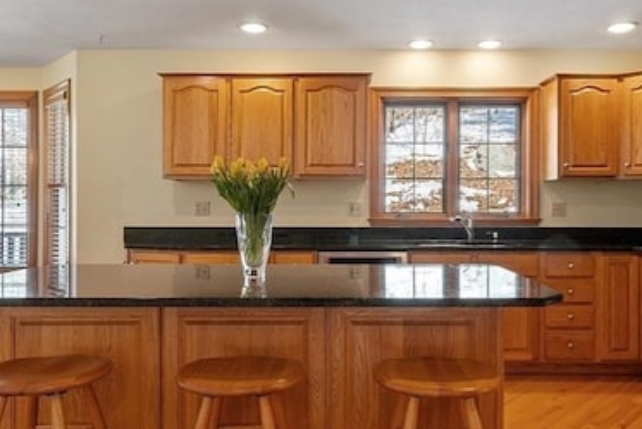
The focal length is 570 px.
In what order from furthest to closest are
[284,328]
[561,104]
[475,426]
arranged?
[561,104] > [284,328] > [475,426]

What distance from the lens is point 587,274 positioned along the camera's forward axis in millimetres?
3878

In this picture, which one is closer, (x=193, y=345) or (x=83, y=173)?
(x=193, y=345)

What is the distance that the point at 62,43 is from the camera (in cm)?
454

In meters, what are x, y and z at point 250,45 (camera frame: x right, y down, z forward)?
(-0.54, -1.33, 4.46)

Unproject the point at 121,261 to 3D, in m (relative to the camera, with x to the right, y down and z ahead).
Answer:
(-1.60, 0.37, 4.78)

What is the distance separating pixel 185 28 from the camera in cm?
405

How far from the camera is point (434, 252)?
13.1 ft

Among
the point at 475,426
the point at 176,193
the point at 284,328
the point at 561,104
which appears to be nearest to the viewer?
the point at 475,426

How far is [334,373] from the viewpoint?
6.94 ft

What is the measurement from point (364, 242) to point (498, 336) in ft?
8.28

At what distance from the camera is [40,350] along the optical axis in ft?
7.27

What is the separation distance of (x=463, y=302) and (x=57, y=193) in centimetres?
436

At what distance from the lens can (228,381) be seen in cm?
180

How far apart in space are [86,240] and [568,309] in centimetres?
377

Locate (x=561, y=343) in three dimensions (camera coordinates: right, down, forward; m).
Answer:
(1.71, 0.91, 3.90)

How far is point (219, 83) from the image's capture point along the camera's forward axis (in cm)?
436

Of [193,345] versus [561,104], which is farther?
[561,104]

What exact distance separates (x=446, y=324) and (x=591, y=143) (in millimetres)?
2663

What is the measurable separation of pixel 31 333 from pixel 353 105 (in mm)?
2728

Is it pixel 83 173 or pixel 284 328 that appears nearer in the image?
pixel 284 328

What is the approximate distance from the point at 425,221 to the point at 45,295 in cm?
309

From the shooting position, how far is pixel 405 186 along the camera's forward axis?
4.60m
